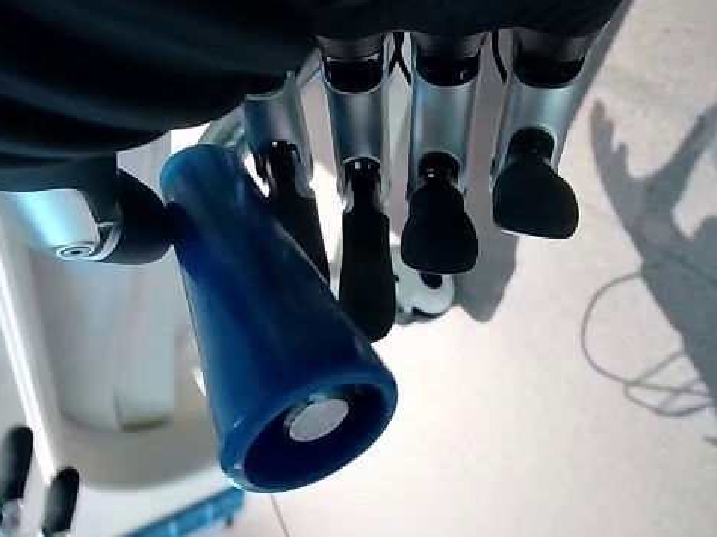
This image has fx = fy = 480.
farther from camera (the surface at (x=454, y=94) vs the surface at (x=257, y=315)) ... the surface at (x=454, y=94)
the surface at (x=353, y=456) range from camera ... 83 mm
range to the surface at (x=83, y=100) ... 51 mm
d(the surface at (x=454, y=94), the surface at (x=307, y=398)) ... 81 mm
